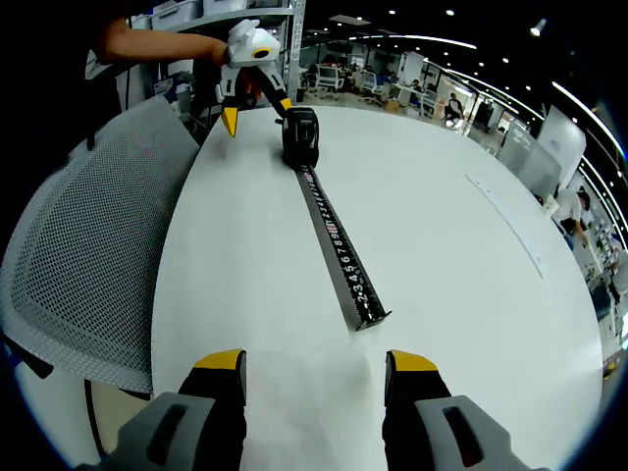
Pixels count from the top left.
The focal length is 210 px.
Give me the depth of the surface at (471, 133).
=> 314.4 cm
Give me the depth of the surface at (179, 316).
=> 14.4 cm
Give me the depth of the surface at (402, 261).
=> 20.3 cm
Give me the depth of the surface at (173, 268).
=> 17.0 cm
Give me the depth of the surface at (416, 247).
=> 21.6 cm
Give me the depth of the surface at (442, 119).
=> 358.9 cm
